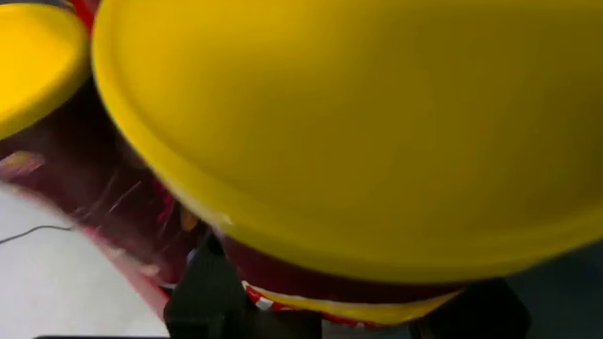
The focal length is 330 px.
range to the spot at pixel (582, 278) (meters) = 0.259
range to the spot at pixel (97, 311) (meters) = 1.174
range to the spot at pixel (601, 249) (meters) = 0.270
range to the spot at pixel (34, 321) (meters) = 1.170
